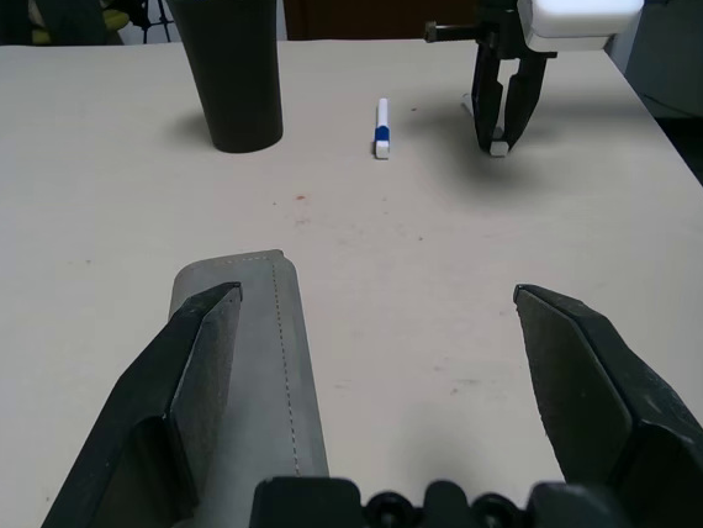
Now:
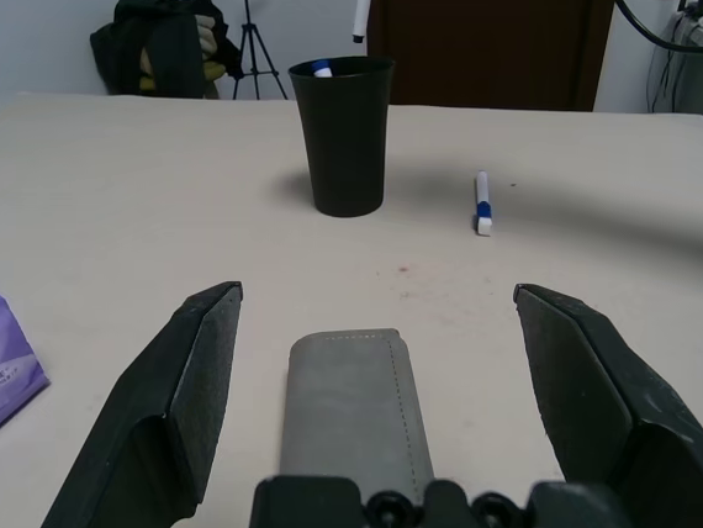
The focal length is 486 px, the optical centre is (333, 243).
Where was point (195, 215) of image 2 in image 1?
[84, 162]
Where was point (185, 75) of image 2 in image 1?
[83, 25]
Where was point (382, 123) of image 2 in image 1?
[272, 48]
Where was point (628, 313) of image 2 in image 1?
[514, 218]
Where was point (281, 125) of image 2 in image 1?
[181, 67]
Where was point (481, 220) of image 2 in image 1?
[379, 143]
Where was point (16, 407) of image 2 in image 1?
out of view
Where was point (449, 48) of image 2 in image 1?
out of view
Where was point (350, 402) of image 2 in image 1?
hidden
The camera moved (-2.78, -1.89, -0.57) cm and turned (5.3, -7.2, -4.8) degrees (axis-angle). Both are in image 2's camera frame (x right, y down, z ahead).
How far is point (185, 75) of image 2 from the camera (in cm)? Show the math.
Same point in image 1: (83, 25)
Lens distortion: small
With the camera's turn undone = (83, 25) rotated by (-5.3, 7.2, 4.8) degrees = (179, 71)
Shift in x = 179 - 185 = -6 px, too small to triangulate
Estimated depth ≈ 162.5 cm
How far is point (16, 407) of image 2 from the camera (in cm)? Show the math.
Same point in image 1: out of view, so can't triangulate
Estimated depth ≈ 24.3 cm
